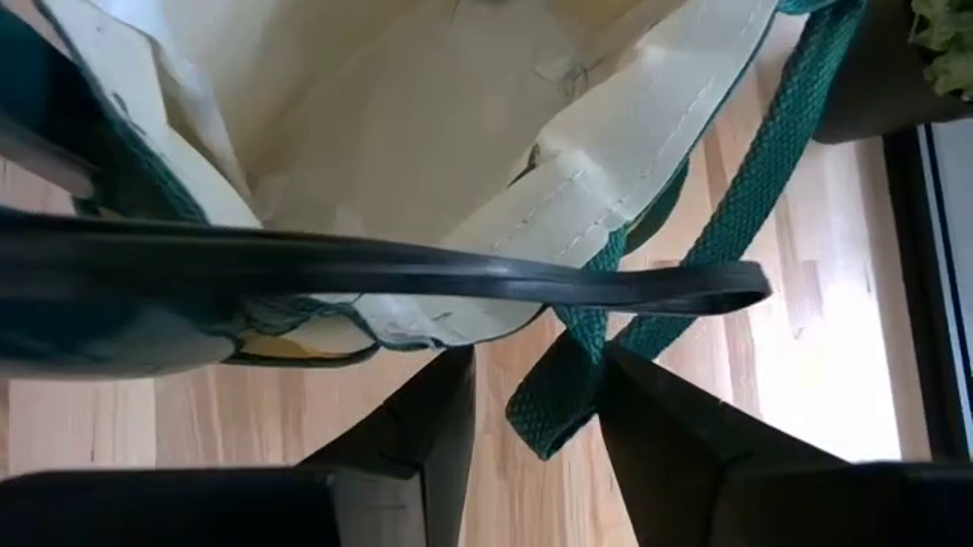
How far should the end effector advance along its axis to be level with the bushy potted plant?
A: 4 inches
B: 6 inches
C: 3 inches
B
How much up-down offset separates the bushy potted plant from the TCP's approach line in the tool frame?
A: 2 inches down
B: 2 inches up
B
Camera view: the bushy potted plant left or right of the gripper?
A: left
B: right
B
